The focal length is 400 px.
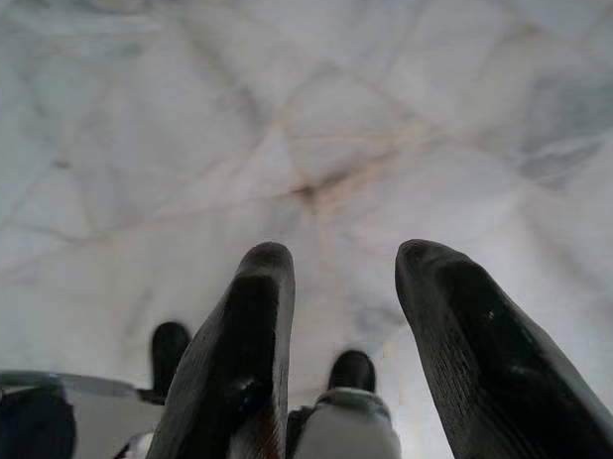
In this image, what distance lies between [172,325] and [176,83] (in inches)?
19.59

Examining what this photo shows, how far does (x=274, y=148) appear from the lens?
2.372ft

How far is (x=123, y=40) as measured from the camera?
0.837 metres

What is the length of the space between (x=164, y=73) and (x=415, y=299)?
85.6 centimetres

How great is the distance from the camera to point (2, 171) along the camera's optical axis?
80.7 cm

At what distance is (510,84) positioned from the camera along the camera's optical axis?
29.91 inches

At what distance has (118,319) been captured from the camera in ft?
2.224

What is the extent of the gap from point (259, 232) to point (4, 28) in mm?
762

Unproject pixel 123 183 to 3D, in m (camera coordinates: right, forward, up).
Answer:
(-0.356, 0.770, 0.089)

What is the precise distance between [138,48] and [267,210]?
0.473 metres

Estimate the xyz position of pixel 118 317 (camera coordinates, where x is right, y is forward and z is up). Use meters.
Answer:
(-0.322, 0.679, -0.151)

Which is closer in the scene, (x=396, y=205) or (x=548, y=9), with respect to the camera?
(x=396, y=205)

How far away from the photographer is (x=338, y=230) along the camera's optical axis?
0.666 meters

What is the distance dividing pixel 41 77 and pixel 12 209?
290 millimetres

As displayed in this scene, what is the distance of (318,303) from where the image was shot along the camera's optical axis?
64.5cm

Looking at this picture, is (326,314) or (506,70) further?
(506,70)

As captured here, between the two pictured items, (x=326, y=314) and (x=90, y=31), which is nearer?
(x=326, y=314)

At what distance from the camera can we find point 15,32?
0.866 metres

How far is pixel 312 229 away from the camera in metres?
0.671

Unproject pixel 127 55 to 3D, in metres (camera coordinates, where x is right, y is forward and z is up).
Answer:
(-0.378, 0.830, 0.368)

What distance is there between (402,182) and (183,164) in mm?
406
